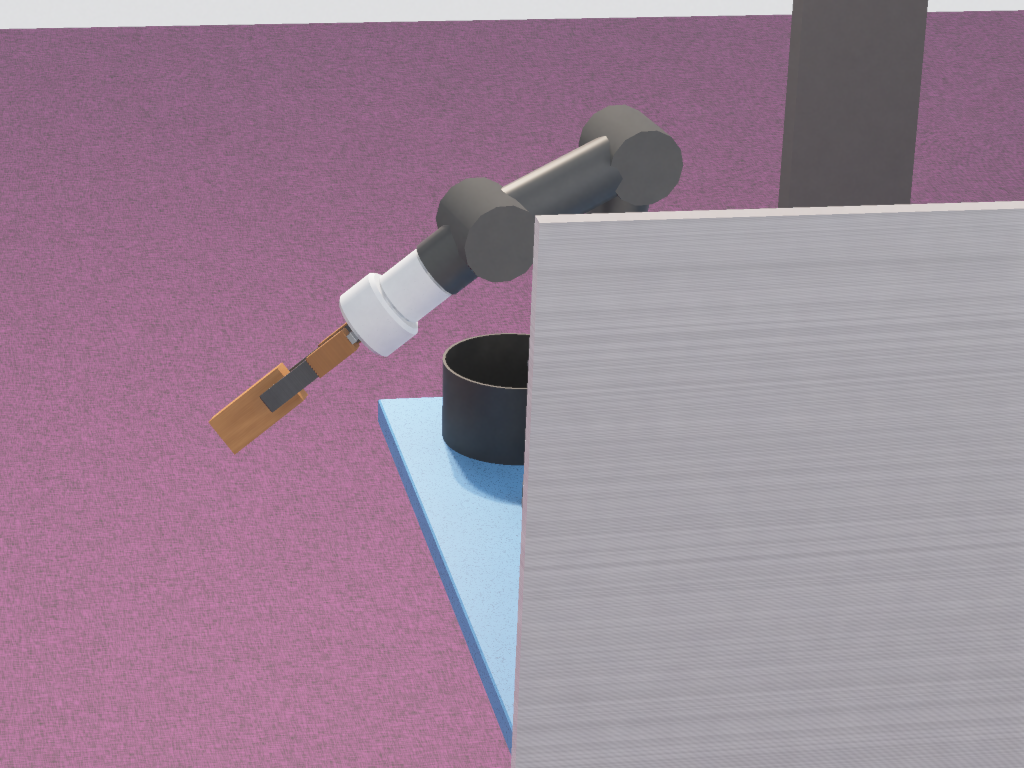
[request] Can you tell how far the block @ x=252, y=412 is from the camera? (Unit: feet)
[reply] 11.6 ft.
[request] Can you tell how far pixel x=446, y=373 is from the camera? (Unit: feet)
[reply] 12.6 ft.
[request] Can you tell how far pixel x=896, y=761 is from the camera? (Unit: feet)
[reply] 10.7 ft.
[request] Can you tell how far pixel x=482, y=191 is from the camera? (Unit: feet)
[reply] 11.3 ft.
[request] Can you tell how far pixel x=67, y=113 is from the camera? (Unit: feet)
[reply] 25.0 ft.
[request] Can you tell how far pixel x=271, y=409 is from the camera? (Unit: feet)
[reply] 11.5 ft.
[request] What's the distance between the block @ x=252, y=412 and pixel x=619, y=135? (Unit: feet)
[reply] 1.6 ft.
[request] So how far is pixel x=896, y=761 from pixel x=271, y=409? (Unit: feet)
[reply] 2.5 ft.
